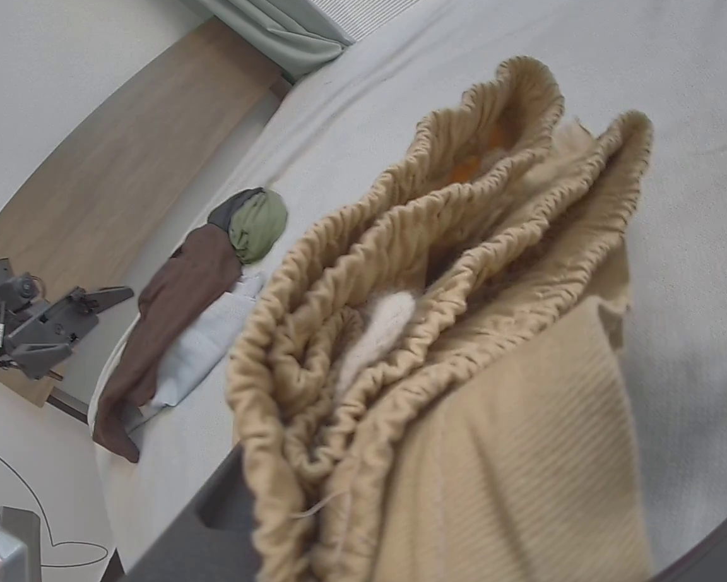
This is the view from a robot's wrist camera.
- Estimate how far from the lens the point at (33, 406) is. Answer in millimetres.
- It's about 588 millimeters away.
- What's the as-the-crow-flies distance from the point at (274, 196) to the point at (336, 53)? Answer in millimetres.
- Best guess: 871 millimeters.
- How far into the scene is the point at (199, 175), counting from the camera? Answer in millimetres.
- It's about 956 millimeters away.
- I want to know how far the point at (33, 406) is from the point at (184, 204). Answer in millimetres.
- About 751 millimeters, straight-line.
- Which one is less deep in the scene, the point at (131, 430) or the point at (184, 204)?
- The point at (131, 430), by the look of it.
